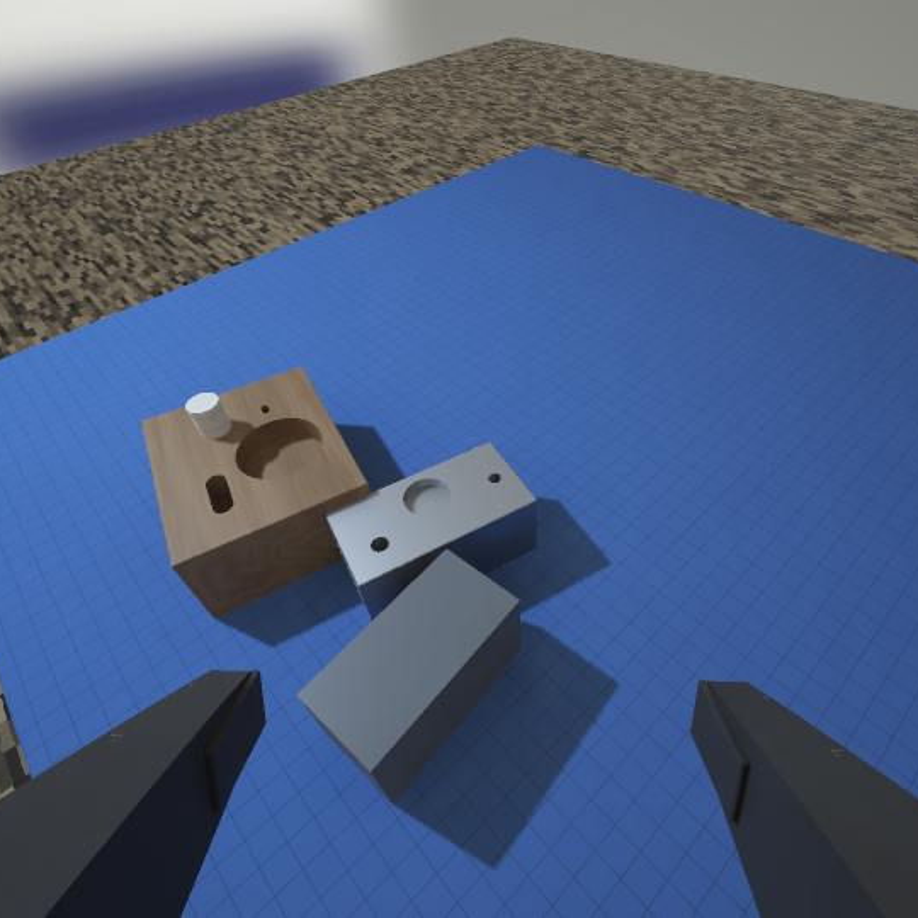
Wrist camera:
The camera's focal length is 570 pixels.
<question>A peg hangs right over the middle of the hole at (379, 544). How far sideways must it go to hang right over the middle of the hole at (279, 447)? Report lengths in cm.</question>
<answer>10.1</answer>
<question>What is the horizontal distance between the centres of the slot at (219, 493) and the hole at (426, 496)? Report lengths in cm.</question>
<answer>12.2</answer>
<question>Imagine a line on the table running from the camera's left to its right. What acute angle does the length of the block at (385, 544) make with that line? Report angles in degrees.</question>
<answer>27</answer>
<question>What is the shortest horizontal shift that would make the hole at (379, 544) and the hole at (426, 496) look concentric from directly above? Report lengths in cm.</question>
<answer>4.1</answer>
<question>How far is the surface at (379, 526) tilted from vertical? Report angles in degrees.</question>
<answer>90</answer>
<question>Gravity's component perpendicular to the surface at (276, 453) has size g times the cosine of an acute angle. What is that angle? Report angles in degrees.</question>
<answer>1</answer>
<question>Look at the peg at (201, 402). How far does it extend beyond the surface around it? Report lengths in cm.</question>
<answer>2.3</answer>
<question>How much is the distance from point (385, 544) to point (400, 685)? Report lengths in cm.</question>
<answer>9.0</answer>
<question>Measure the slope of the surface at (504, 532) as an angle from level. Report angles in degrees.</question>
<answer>90</answer>
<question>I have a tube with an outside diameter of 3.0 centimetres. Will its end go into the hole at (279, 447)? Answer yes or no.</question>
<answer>Yes</answer>
